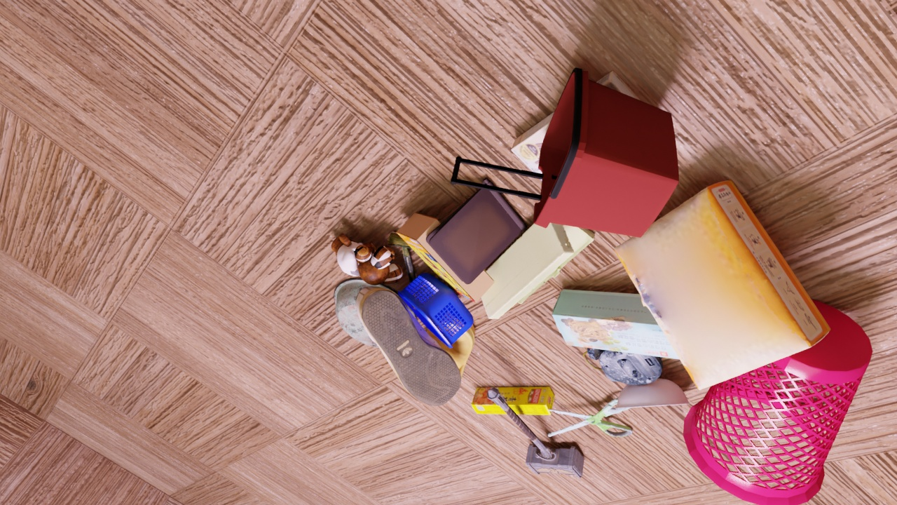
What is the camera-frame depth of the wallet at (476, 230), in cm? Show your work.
Edges: (445, 263), (510, 204)
True size across the line of sight ≈ 11.5 cm
Size in pixels = sqrt((510 - 445)^2 + (263 - 204)^2) = 88 px
Focal length ≈ 640 px
Depth = focal length * true size / size in pixels = 640 * 11.5 / 88 = 83.6 cm
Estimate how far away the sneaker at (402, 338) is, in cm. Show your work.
Edges: (359, 293), (451, 397)
True size across the line of sight ≈ 22.2 cm
Size in pixels = sqrt((451 - 359)^2 + (397 - 293)^2) = 139 px
Depth = focal length * true size / size in pixels = 640 * 22.2 / 139 = 102.2 cm
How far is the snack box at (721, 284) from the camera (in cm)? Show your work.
Edges: (668, 213), (767, 364)
True size across the line of sight ≈ 20.5 cm
Size in pixels = sqrt((767 - 668)^2 + (364 - 213)^2) = 181 px
Depth = focal length * true size / size in pixels = 640 * 20.5 / 181 = 72.5 cm
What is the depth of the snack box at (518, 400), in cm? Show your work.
Edges: (472, 400), (554, 400)
True size across the line of sight ≈ 14.5 cm
Size in pixels = 554 - 472 = 82 px
Depth = focal length * true size / size in pixels = 640 * 14.5 / 82 = 113.2 cm
